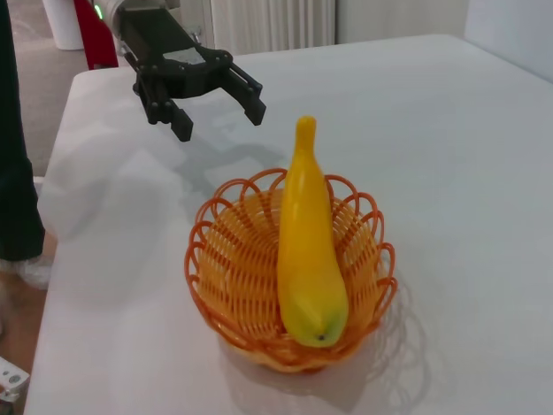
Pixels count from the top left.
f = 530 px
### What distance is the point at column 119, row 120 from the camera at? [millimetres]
624

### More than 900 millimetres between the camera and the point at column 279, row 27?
yes

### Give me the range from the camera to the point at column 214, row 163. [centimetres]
52.0

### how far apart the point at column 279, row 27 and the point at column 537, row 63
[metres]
1.220

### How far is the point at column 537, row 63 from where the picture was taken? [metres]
0.676

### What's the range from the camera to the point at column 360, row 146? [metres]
0.533

